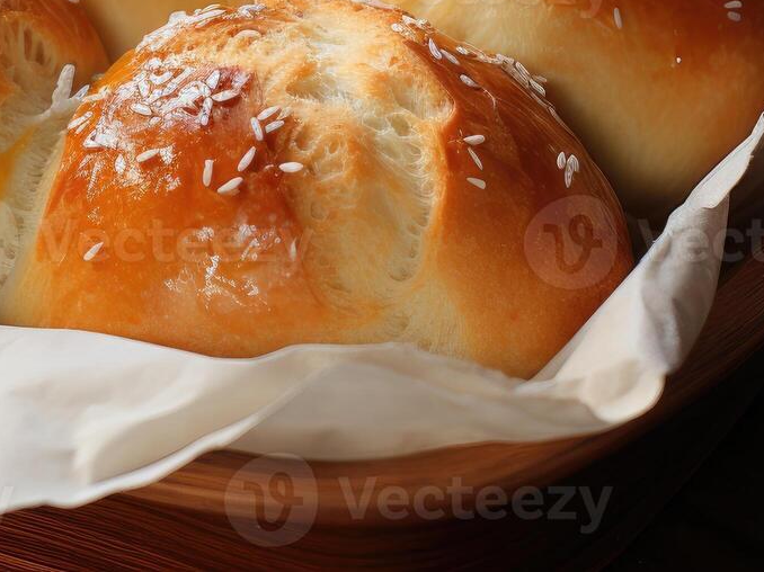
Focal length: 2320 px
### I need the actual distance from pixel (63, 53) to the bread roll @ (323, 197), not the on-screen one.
65 mm

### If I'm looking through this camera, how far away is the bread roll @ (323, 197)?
372 mm

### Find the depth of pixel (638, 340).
350 mm

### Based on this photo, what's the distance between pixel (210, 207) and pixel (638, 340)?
69 mm

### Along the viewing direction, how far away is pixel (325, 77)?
387 mm

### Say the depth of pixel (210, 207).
373 mm

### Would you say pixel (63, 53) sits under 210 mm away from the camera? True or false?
False

